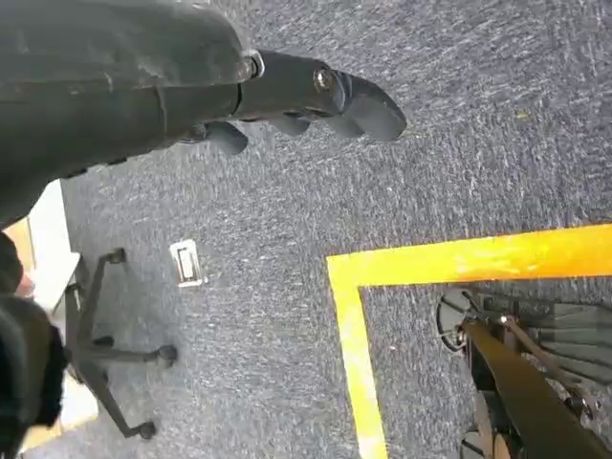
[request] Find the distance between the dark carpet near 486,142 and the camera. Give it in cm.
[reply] It's 57.0 centimetres away.
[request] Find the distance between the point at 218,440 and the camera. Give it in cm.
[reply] It's 102.0 centimetres away.
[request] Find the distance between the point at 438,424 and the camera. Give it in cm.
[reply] It's 66.5 centimetres away.
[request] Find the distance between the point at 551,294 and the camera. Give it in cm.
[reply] It's 54.3 centimetres away.
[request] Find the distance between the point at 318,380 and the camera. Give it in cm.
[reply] It's 81.6 centimetres away.
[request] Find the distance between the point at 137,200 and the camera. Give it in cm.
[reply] It's 110.1 centimetres away.
